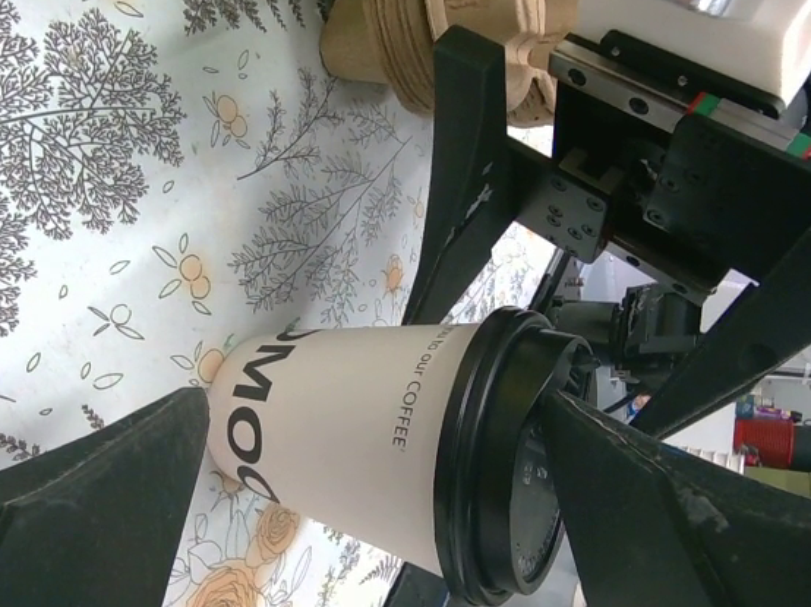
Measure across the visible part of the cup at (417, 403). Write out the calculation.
Real size ≈ 7.0 cm
Opposite edges: (350, 533), (459, 324)
Apparent size = sqrt((459 - 350)^2 + (533 - 324)^2) = 236 px
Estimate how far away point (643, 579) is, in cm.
9.2
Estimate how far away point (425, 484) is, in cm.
14.7
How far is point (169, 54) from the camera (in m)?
0.188
